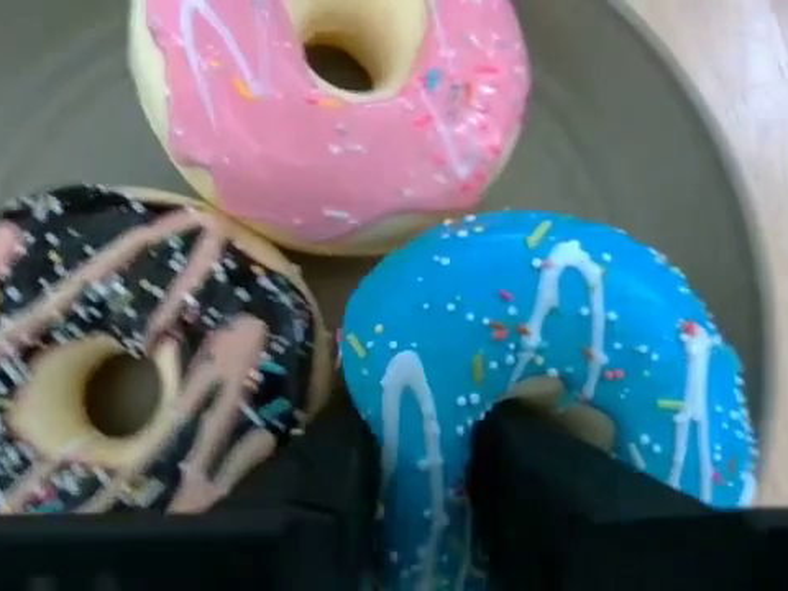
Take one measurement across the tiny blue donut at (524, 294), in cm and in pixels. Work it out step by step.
Real size ≈ 5.8 cm
Edge pixels: (366, 421), (736, 353)
Apparent size = sqrt((736 - 366)^2 + (421 - 353)^2) = 376 px
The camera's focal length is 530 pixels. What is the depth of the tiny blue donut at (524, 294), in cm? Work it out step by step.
Distance from the camera = focal length * real size / apparent size = 530 * 5.8 / 376 = 8.2 cm
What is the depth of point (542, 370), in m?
0.08
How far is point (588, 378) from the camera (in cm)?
7.9
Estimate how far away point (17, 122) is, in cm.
10.9
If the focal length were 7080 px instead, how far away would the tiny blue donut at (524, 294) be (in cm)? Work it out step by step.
Distance from the camera = focal length * real size / apparent size = 7080 * 5.8 / 376 = 109.2 cm
